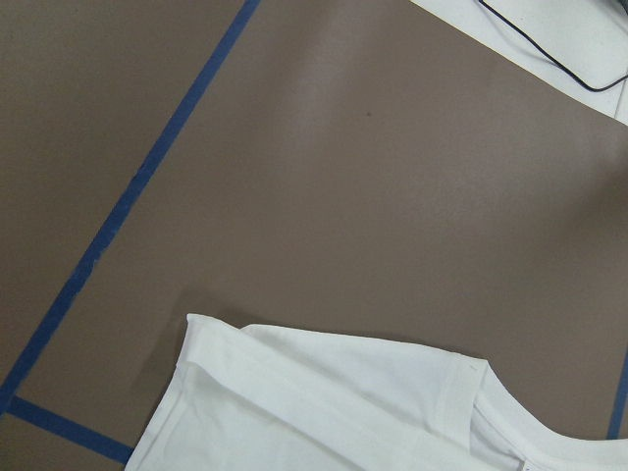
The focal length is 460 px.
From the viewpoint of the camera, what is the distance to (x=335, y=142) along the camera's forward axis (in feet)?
1.128

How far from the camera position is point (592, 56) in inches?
22.43

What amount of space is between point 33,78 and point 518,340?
390 millimetres

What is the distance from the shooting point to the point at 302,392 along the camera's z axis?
0.297m

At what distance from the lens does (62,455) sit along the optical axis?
0.262m

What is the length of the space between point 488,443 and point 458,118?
24.9cm

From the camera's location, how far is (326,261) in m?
0.322

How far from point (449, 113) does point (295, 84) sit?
0.128 meters

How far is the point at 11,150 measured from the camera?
11.44 inches

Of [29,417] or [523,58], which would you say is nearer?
[29,417]

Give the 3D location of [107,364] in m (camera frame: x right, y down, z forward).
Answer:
(-0.126, 0.077, 0.277)

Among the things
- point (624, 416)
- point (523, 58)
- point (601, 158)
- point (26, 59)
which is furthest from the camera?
point (523, 58)

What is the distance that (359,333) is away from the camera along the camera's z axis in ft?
1.042

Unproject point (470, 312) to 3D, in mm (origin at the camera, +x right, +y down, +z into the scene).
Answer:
(116, 55, 340)

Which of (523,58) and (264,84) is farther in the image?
(523,58)

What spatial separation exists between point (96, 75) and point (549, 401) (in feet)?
1.319

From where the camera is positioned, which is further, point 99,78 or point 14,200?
point 99,78

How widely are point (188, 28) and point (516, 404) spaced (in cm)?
36.5

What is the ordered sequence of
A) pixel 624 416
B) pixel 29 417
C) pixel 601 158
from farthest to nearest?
pixel 601 158 > pixel 624 416 > pixel 29 417

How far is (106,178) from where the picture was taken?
30.0 cm

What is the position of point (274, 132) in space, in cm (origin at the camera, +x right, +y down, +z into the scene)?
(-2.9, -7.7, 33.4)

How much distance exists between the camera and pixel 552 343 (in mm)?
350

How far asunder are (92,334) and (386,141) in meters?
0.245
